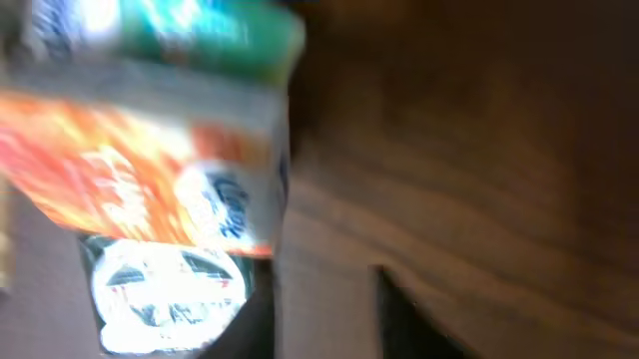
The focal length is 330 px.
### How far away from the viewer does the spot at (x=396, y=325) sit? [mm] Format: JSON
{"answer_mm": 63}

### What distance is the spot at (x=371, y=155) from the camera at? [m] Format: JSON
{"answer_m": 0.142}

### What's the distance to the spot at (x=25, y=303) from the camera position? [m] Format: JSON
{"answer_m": 0.145}

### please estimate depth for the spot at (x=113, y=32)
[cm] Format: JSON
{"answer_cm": 8.9}

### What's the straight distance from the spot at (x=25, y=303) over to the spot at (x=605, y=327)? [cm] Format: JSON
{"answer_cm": 30.8}

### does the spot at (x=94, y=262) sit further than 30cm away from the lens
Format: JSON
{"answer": false}

